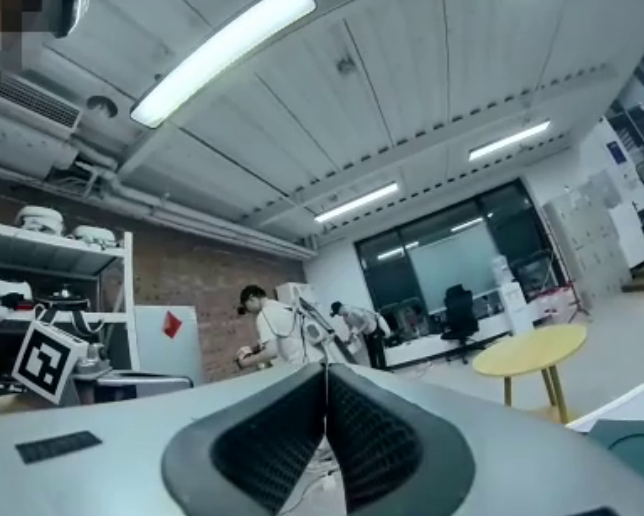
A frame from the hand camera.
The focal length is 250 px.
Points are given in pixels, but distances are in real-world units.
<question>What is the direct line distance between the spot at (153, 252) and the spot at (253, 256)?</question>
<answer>About 1.64 metres, straight-line.</answer>
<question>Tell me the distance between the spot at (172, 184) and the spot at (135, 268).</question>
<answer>Around 0.99 metres.</answer>
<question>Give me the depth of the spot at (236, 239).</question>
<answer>The spot at (236, 239) sits about 3.38 metres away.</answer>
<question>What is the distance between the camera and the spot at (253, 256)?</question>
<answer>Maybe 3.89 metres.</answer>
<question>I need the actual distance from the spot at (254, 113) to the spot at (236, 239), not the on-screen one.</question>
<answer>I'd say 1.85 metres.</answer>
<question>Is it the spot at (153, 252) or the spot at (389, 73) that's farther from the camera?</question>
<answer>The spot at (153, 252) is the more distant one.</answer>
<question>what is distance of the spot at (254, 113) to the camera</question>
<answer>Its depth is about 1.93 metres.</answer>
